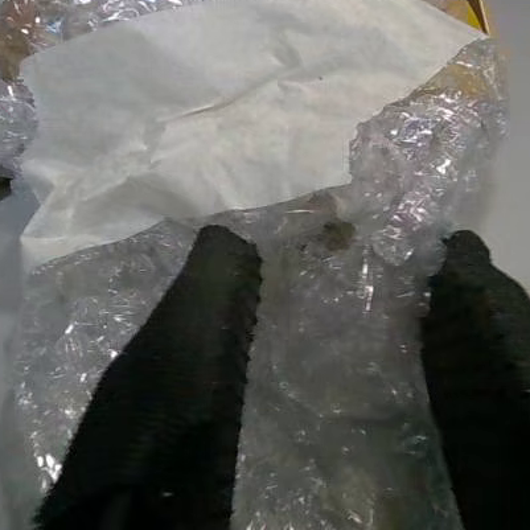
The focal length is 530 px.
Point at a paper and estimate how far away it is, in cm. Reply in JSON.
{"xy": [209, 107], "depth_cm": 10.7}
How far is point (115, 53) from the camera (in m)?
0.111
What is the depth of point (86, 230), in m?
0.108
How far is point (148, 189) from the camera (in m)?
0.104
